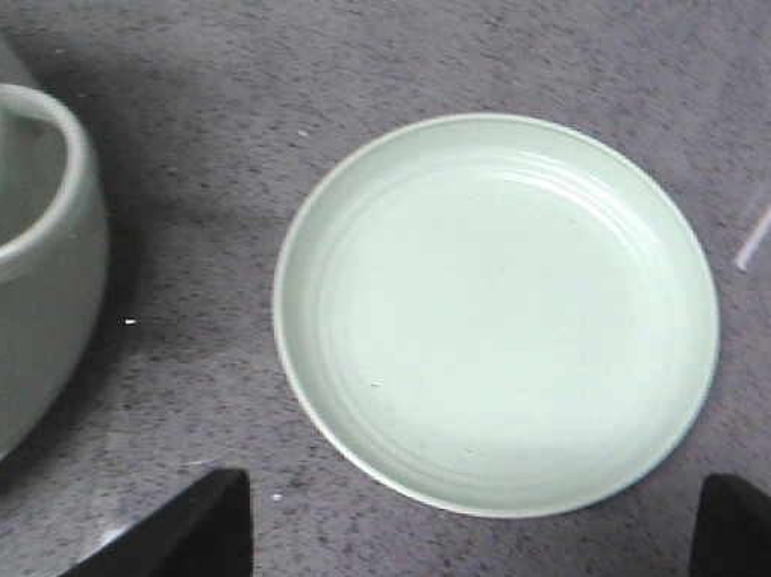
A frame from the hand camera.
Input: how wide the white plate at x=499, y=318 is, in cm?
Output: 19.6 cm
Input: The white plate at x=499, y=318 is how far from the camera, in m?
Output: 0.353 m
